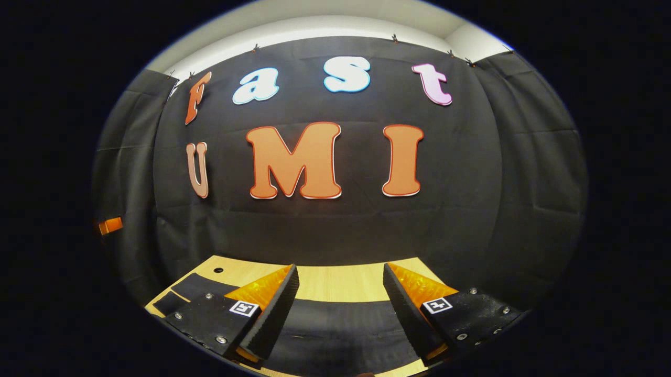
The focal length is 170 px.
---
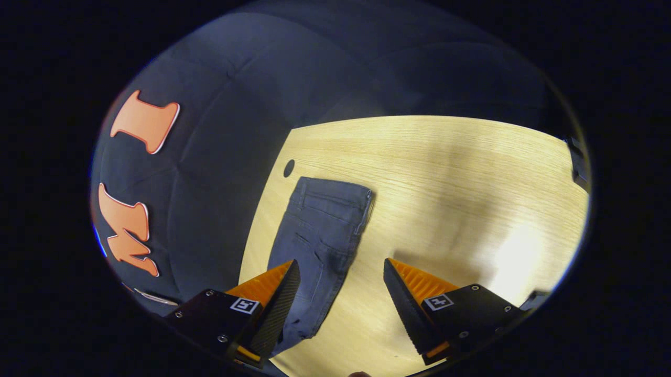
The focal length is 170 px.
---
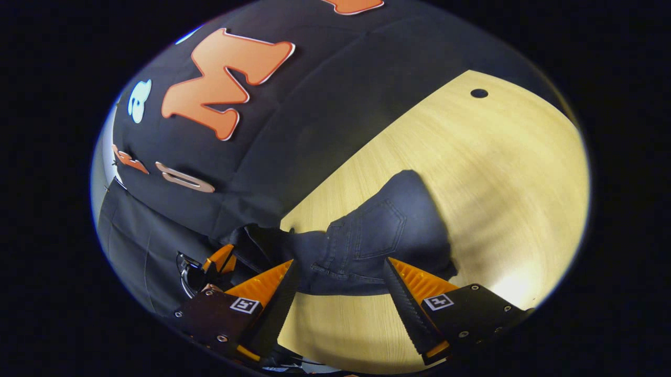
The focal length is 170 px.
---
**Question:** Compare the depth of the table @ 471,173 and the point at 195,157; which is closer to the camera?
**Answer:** Going with the table @ 471,173.

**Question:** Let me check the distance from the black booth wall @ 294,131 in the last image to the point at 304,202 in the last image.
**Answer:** ~13.8 in

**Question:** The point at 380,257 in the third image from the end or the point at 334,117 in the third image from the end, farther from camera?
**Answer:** The point at 380,257 in the third image from the end is further.

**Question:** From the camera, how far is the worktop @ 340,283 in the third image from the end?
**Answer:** Approximately 22.5 in.

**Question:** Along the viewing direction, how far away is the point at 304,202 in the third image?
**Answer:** 26.3 in from the camera.

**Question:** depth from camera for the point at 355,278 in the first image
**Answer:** 23.5 in.

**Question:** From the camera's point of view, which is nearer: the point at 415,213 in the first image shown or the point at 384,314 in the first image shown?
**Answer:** I'd say the point at 384,314 in the first image shown.

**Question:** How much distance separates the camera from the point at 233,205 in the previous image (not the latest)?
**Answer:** Close to 18.2 in.

